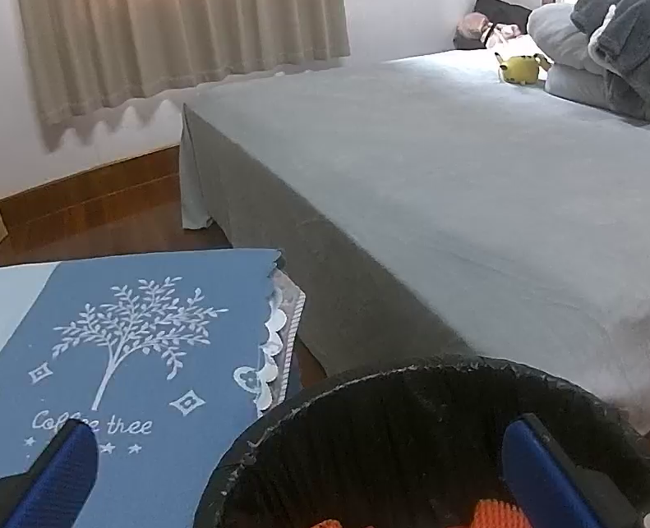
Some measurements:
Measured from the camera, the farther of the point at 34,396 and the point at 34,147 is the point at 34,147.
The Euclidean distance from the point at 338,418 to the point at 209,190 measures 1.49 m.
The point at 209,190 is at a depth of 1.78 m.
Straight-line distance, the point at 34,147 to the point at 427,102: 1.78 m.
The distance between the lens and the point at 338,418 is 0.41 m.
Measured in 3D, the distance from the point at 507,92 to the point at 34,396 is 1.61 m.
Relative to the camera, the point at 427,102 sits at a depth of 1.45 m.
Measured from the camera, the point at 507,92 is 1.56 m away.
